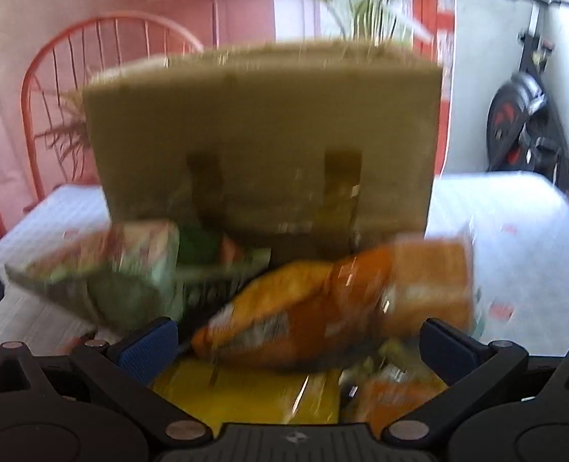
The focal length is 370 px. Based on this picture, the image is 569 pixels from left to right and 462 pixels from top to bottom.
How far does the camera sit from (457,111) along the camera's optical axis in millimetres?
1547

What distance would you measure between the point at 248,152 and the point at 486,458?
0.270 metres

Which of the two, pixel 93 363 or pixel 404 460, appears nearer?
pixel 404 460

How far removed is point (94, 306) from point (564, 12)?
5.384 ft

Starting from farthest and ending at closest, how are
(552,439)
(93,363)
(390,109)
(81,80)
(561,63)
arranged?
(561,63) → (81,80) → (390,109) → (93,363) → (552,439)

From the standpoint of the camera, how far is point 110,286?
0.203m

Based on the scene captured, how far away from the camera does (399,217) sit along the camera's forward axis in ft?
1.004

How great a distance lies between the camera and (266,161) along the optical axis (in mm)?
292

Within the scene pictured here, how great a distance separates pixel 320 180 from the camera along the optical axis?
29.7 cm

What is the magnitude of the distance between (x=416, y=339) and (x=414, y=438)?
0.246m

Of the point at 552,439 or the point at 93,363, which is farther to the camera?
the point at 93,363

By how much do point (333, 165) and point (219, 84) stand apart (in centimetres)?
10.6

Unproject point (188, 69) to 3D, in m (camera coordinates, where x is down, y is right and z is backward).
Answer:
(-0.121, -0.073, -0.261)

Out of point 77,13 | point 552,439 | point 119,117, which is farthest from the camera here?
point 77,13

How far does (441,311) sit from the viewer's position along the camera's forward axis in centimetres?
27.2

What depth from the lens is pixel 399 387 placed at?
228mm

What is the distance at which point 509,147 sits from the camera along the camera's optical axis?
4.138 ft

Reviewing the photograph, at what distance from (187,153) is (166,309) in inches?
5.27

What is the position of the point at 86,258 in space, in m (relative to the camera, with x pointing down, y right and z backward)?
(0.018, -0.126, -0.219)

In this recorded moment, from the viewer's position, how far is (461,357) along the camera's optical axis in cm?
9.6

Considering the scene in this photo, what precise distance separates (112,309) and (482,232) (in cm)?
41.7

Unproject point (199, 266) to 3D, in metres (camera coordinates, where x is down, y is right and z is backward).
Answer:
(0.025, -0.061, -0.267)

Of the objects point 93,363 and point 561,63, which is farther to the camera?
point 561,63
